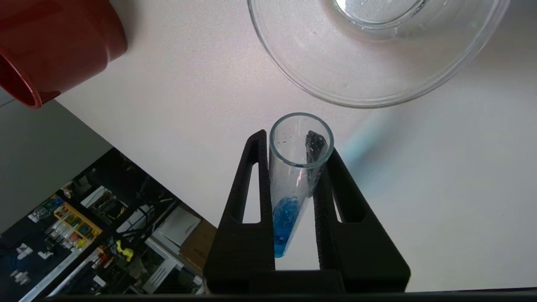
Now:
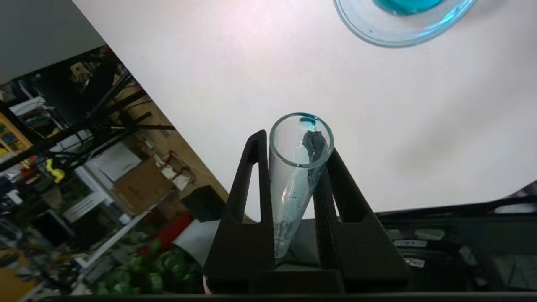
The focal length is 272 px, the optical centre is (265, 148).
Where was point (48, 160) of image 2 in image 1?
[117, 242]
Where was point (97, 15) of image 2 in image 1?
[95, 122]
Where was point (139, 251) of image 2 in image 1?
out of view
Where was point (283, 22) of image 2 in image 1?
[246, 91]
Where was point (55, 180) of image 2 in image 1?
[127, 259]
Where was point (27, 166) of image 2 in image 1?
[102, 251]
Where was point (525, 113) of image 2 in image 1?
out of view
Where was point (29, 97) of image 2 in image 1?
[98, 185]
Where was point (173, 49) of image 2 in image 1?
[161, 139]
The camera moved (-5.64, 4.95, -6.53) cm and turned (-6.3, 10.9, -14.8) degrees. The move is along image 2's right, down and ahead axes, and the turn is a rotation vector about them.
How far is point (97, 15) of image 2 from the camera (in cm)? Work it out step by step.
Same point in image 1: (95, 122)
Lens distortion: small
Corrected for the turn = (95, 122) rotated by (6.3, -10.9, 14.8) degrees = (26, 27)
Parallax in x = 26 − 97 = -71 px
Pixels from centre = 26 − 265 = -239 px
Depth = (focal length × move right − pixels from centre × move ahead) ÷ parallax = (272 × (-5.64) − (-239) × (-6.53)) ÷ (-71) = (-1534.08 − 1560.67) ÷ (-71) = -3094.75 ÷ (-71) = 43.6 cm
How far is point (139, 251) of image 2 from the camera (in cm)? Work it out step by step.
Same point in image 1: out of view, so can't triangulate
Estimated depth ≈ 223.3 cm
